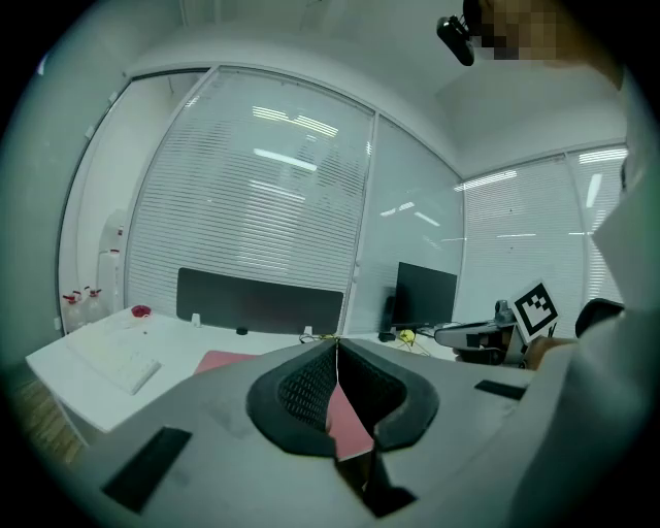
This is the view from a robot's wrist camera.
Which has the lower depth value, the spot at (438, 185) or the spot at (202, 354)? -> the spot at (202, 354)
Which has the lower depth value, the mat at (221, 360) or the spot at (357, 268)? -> the mat at (221, 360)
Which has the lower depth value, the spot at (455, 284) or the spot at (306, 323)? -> the spot at (306, 323)
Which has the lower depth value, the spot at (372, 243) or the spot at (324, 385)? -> the spot at (324, 385)
